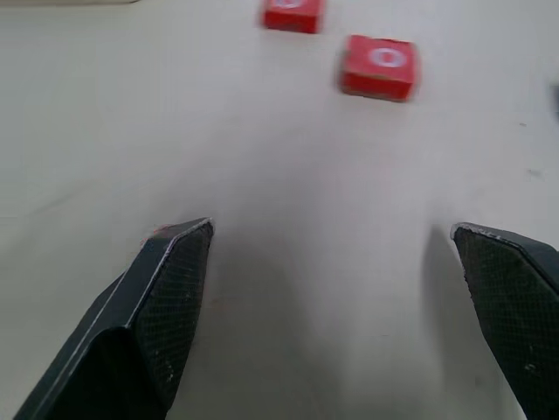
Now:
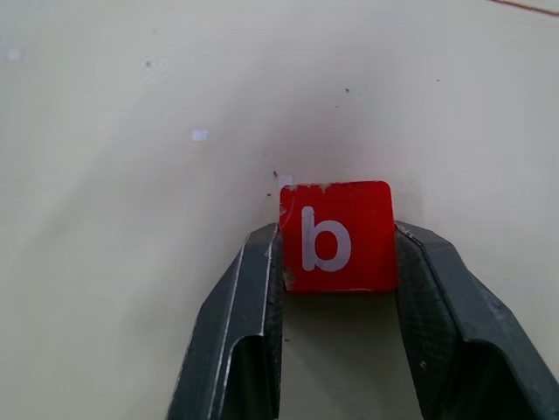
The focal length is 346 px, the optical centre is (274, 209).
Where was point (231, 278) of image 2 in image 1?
on the gripper
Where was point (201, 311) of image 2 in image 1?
on the gripper
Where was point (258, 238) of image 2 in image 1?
on the gripper
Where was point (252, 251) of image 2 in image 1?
on the gripper
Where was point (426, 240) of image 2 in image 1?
on the gripper
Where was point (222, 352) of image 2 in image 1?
on the gripper
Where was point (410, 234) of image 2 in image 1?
on the gripper
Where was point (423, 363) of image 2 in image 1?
on the gripper
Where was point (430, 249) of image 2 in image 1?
on the gripper
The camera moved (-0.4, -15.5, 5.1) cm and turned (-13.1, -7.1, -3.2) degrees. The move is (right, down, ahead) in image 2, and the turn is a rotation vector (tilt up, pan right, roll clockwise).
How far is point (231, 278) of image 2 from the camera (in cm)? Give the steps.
Same point in image 1: it moves with the camera, so can't triangulate
Depth by eye ≈ 7.1 cm
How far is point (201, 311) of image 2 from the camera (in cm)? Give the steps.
Same point in image 1: it moves with the camera, so can't triangulate
Depth by eye ≈ 6.6 cm
